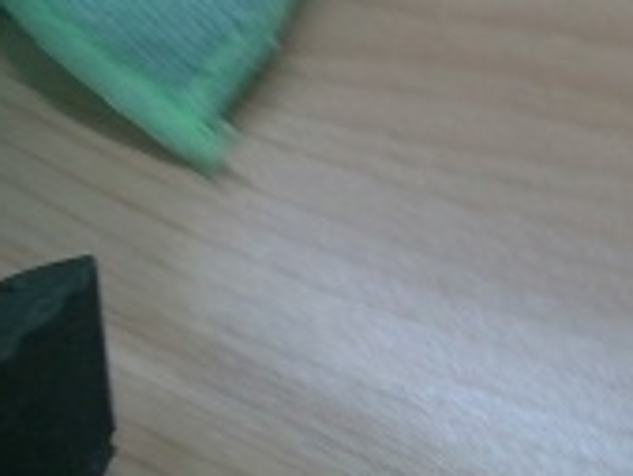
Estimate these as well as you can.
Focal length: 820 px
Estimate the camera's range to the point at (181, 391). 11.0 cm.
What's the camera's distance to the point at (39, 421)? 7.5 cm.
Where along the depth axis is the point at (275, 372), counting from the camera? 11.0 cm.
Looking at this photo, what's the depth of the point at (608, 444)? 10.3 cm.
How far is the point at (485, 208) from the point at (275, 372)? 3.8 cm.
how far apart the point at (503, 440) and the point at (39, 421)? 5.8 cm.
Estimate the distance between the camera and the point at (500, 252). 11.5 cm.
